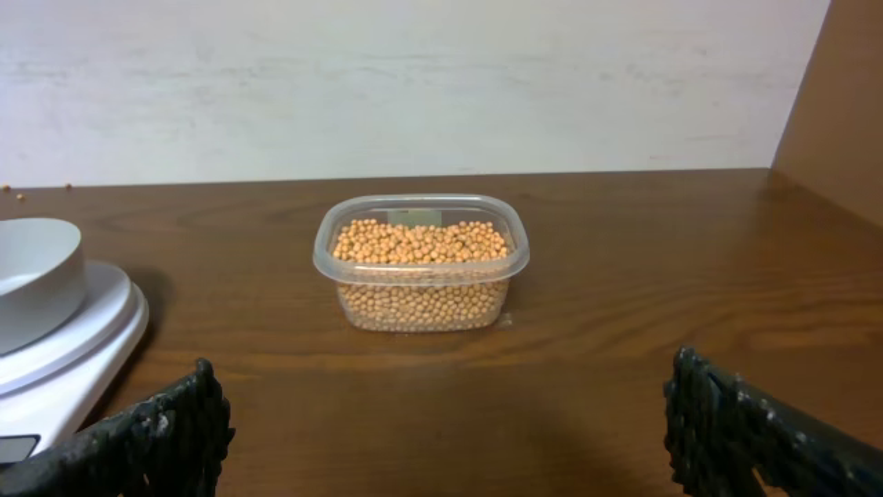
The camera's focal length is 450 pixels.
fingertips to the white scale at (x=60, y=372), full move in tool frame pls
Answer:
Left: 244 mm, down: 121 mm, forward: 153 mm.
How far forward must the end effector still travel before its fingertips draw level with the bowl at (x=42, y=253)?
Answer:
225 mm.
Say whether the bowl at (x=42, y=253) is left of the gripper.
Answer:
Yes.
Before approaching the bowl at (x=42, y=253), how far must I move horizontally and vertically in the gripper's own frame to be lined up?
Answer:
Left: 297 mm, down: 71 mm.
